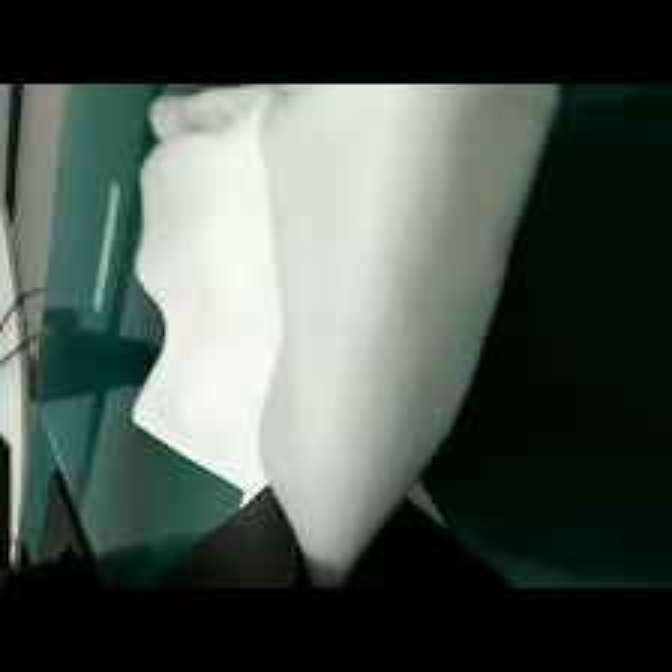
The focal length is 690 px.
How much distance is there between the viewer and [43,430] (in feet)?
2.46

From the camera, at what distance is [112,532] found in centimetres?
57.9

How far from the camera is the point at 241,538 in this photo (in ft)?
0.40

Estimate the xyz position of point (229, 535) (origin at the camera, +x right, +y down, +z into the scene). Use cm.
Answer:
(-1.1, 3.0, 12.5)

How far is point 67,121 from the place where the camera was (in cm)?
60.0

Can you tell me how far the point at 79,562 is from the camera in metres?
0.66

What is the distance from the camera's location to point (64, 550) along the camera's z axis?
0.71m

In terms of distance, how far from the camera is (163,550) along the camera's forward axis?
1.586 feet

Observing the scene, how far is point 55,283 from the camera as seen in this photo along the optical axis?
668 mm

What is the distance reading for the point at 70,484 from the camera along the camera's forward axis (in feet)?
2.20
